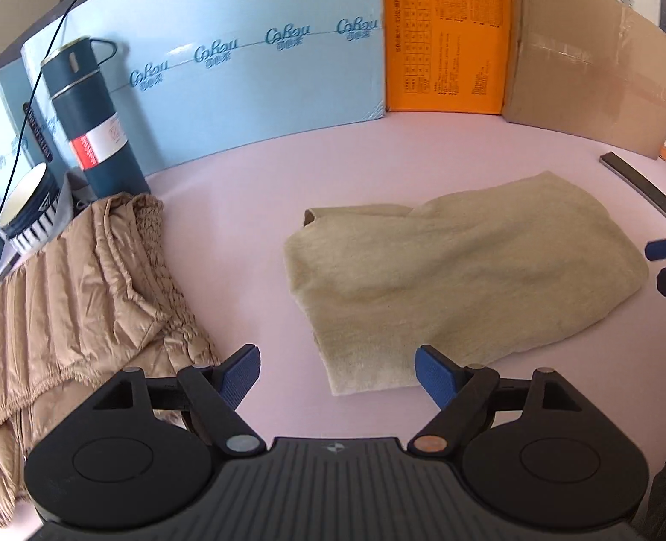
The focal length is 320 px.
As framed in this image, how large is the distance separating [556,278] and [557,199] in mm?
110

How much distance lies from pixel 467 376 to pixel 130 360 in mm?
198

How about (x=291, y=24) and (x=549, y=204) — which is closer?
(x=549, y=204)

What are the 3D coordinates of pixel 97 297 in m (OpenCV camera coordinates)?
(-0.178, 0.020, 0.193)

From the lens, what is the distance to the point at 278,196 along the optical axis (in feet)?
1.054

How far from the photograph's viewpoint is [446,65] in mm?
392

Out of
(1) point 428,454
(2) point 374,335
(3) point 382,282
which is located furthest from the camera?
(3) point 382,282

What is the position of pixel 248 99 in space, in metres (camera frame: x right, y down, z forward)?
(-0.110, -0.222, 0.362)

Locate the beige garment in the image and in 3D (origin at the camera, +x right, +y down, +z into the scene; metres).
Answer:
(455, 273), at (0.091, 0.002, 0.226)

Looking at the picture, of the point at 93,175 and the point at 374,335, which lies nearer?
the point at 374,335

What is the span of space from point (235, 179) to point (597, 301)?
0.389 meters

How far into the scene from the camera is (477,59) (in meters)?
0.377

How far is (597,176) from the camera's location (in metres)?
0.327

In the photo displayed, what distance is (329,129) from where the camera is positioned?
0.421m

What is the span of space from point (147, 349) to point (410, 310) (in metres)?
0.180

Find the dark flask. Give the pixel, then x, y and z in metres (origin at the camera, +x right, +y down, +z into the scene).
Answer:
(92, 120), at (-0.256, -0.160, 0.239)

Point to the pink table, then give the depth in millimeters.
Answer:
[335, 175], 337 millimeters

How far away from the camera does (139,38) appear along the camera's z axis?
0.252 meters

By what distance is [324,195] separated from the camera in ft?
1.034

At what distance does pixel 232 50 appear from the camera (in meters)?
0.306

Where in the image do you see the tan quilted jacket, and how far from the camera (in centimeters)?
[79,295], 19.6 centimeters
